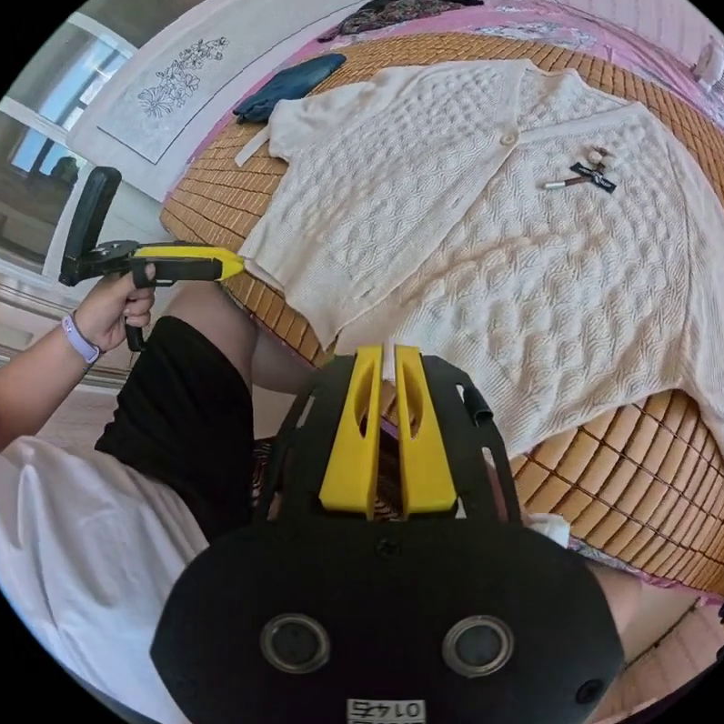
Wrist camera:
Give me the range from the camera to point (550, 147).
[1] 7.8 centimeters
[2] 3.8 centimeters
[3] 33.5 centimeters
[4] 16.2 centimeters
4
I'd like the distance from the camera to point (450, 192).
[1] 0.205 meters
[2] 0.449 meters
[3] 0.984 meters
1
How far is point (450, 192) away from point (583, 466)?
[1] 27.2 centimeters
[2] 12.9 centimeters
1
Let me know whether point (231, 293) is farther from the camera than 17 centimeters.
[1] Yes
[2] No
1
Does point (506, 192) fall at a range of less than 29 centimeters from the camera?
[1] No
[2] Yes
2
